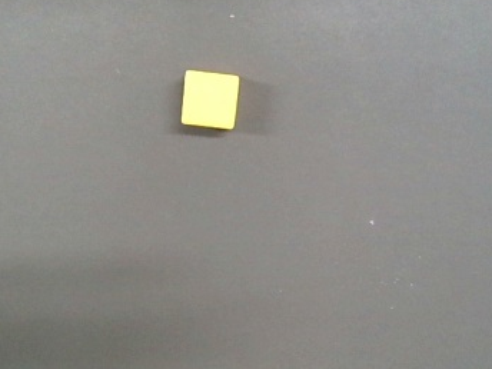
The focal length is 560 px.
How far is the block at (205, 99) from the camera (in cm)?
52.8
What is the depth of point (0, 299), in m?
0.637
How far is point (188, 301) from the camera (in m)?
0.629
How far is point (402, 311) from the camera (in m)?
0.623
